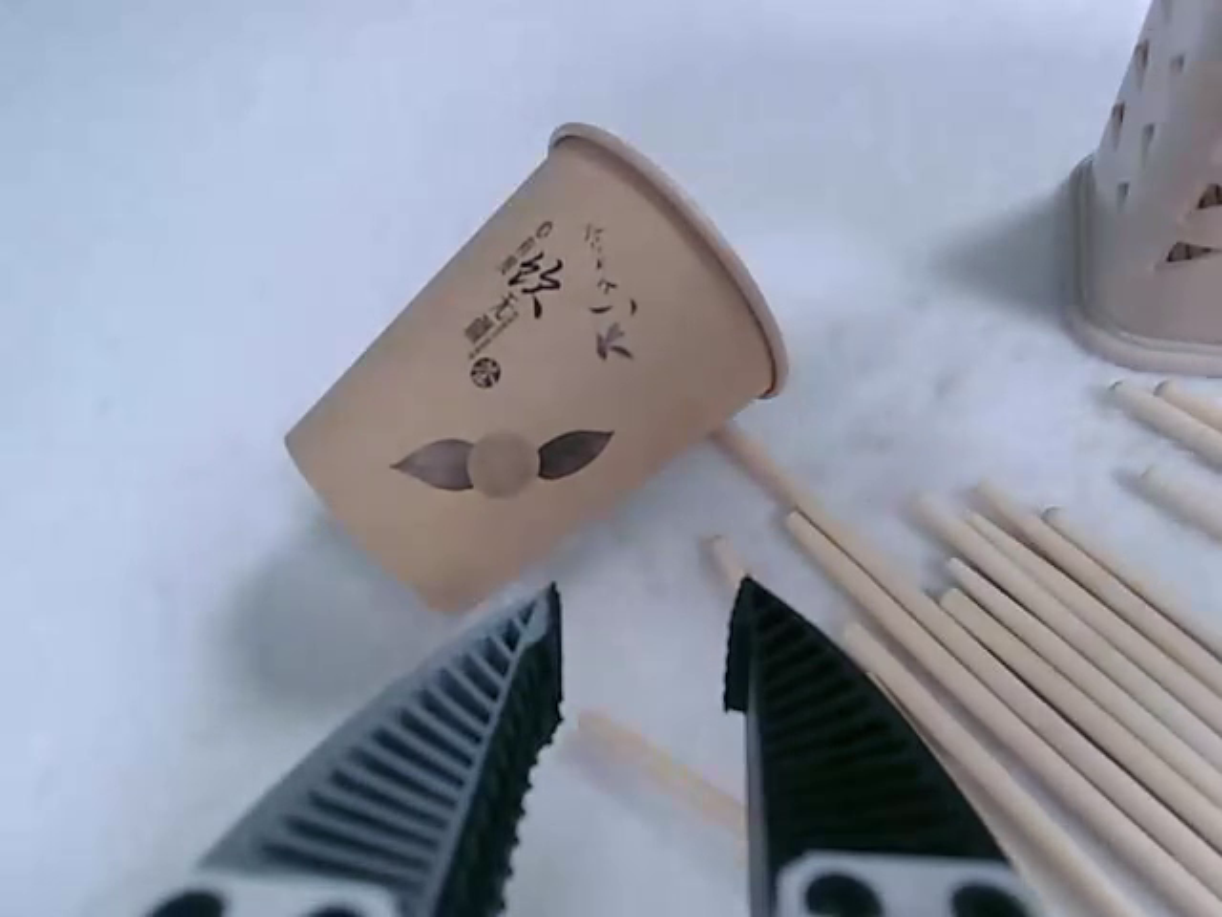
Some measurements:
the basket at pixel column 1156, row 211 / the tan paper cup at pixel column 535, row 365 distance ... 113 mm
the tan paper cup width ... 52 mm
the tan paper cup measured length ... 77 mm
